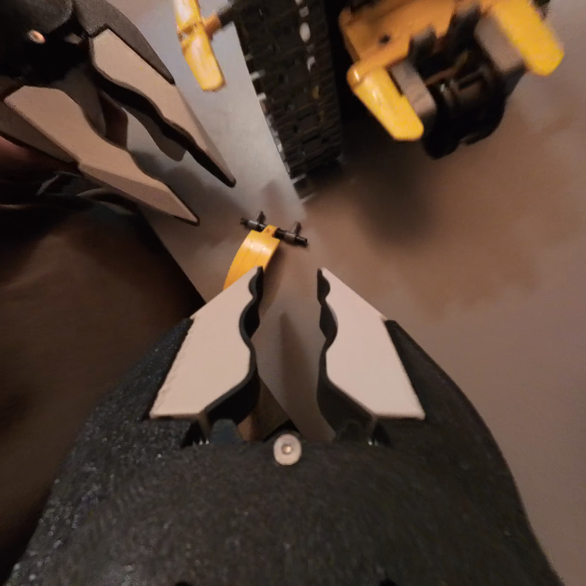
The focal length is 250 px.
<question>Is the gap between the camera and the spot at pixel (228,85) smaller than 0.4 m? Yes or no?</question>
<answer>yes</answer>
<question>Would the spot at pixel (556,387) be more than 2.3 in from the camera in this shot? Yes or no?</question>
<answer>yes</answer>
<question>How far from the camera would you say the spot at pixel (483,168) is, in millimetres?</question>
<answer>Somewhere near 160 mm.</answer>
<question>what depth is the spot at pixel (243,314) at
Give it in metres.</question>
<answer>Roughly 0.096 m from the viewpoint.</answer>
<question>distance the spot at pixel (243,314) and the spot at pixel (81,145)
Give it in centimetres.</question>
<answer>Estimated: 13.7 cm.</answer>
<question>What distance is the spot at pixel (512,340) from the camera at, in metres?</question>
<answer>About 0.140 m from the camera.</answer>
